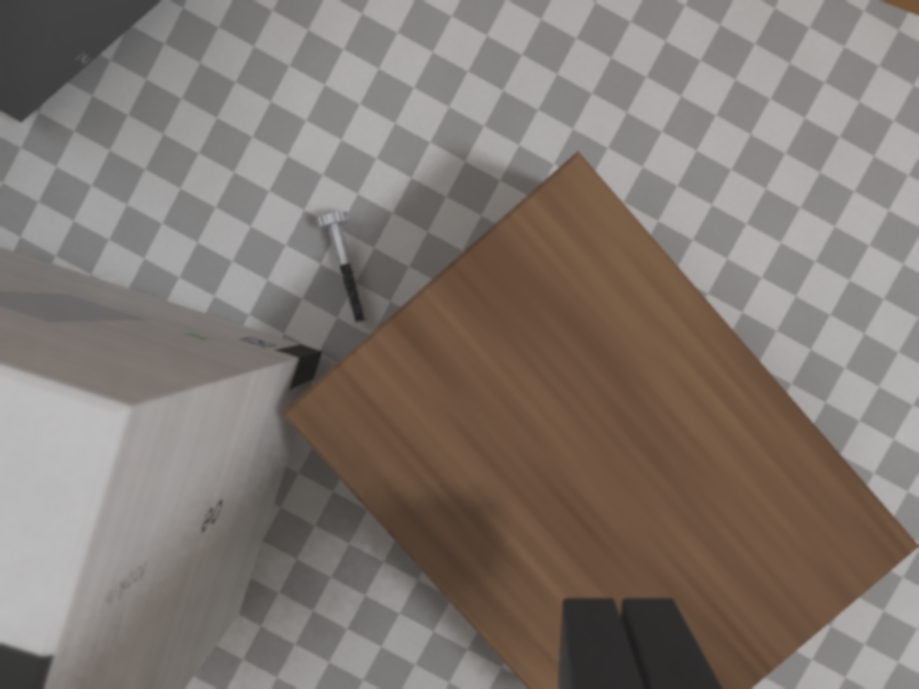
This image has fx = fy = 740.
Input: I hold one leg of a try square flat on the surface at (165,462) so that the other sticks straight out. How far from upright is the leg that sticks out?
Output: Approximately 90 degrees
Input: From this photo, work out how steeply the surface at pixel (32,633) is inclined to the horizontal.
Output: Approximately 0 degrees
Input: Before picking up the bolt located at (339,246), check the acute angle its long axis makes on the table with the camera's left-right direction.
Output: Approximately 75 degrees
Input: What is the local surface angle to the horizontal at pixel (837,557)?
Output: Approximately 0 degrees
